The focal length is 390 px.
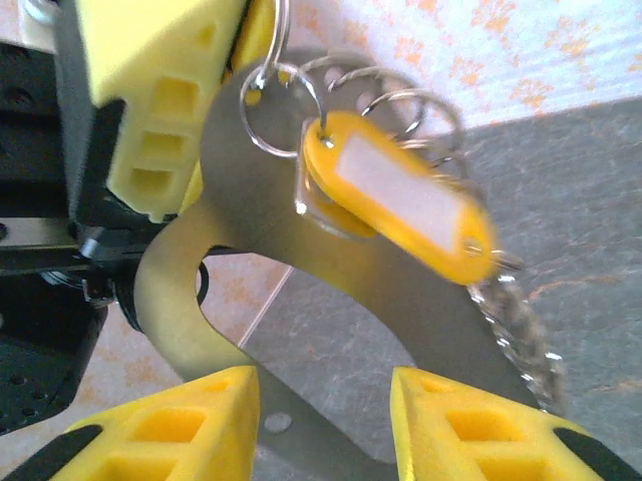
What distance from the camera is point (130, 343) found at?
0.686m

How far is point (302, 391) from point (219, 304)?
311 millimetres

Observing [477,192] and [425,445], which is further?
[477,192]

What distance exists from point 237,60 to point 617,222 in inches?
16.84

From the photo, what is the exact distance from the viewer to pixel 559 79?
0.502 meters

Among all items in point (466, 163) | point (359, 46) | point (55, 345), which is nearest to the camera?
point (55, 345)

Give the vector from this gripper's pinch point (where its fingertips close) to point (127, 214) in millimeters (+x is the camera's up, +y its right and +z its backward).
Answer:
(41, -52, -9)

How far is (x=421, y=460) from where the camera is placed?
0.068 m

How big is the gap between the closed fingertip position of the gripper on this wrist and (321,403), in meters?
0.437

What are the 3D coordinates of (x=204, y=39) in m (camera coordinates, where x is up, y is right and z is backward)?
(0.039, -0.024, -0.076)

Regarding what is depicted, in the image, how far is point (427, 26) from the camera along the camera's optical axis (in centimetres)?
54.6

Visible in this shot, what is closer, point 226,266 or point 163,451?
point 163,451

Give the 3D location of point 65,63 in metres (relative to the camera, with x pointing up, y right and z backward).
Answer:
(0.041, -0.061, -0.091)

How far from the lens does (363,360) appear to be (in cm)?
49.1

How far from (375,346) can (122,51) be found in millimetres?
464

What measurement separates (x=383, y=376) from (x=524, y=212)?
25.6cm

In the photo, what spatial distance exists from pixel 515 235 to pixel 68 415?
2.401 ft

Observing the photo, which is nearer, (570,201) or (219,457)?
(219,457)

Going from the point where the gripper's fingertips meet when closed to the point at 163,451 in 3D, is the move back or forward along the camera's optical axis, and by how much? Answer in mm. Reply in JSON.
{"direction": "back", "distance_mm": 35}

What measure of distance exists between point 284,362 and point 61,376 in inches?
16.50

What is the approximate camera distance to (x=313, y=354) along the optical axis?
55.9cm

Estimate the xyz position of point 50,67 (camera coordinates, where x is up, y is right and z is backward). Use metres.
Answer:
(0.053, -0.086, -0.122)

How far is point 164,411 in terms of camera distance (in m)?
0.071

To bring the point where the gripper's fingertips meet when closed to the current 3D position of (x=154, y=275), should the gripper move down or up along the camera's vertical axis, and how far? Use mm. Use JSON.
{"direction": "up", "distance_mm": 26}

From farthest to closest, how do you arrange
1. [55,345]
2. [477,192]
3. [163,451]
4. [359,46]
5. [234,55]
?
[359,46], [477,192], [55,345], [234,55], [163,451]

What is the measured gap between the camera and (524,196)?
482mm

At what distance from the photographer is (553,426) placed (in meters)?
0.064
